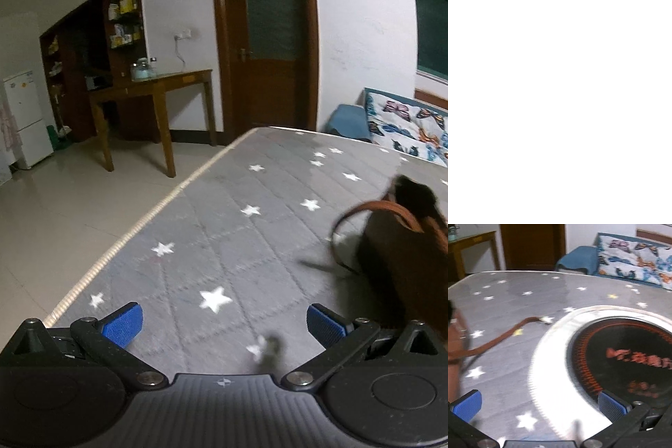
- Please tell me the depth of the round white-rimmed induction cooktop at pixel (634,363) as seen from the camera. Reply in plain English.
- Around 0.24 m.
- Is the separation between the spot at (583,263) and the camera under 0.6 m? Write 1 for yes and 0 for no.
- 0
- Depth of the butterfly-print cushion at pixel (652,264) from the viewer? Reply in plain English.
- 1.45 m, roughly.
